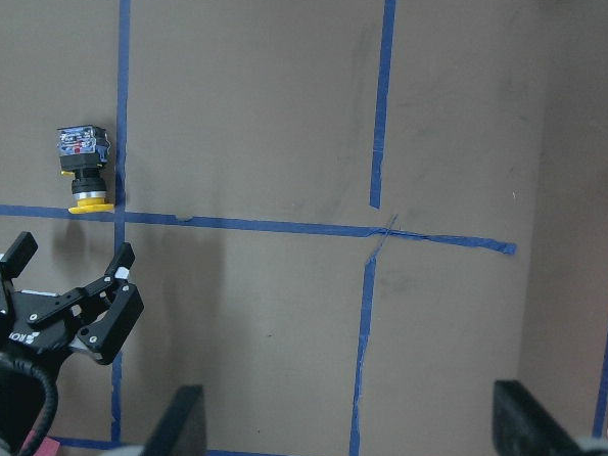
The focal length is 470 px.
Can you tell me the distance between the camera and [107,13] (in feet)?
1.42

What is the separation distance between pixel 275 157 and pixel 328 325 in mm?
168

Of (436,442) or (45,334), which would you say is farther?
(436,442)

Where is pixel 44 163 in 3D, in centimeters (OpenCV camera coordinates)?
(-24.7, -6.2, 45.3)

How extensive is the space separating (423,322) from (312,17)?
30.0 cm

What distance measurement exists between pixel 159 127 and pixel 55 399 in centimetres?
24.5

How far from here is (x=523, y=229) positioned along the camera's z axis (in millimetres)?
437

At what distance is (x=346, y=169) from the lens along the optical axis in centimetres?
43.8

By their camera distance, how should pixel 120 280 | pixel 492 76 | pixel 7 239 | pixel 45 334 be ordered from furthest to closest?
pixel 7 239 → pixel 492 76 → pixel 120 280 → pixel 45 334

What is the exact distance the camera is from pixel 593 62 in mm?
415

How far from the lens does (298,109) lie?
434 millimetres

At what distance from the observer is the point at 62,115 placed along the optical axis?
1.465 ft

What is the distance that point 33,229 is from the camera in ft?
1.52

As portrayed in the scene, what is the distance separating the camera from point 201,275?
0.46 meters

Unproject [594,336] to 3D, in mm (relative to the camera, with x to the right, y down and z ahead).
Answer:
(275, 103, 446)

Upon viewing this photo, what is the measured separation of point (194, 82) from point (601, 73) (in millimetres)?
366

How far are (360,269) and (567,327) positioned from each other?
0.669ft

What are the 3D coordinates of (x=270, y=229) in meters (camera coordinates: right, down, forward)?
(-0.032, 0.001, 0.450)

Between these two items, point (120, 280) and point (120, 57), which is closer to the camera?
point (120, 280)

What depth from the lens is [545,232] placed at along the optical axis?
43.6 centimetres

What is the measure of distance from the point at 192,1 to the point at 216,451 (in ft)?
1.42

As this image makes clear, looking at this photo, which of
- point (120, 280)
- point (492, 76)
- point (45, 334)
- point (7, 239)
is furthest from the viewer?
point (7, 239)

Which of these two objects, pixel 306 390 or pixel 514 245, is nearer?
pixel 514 245
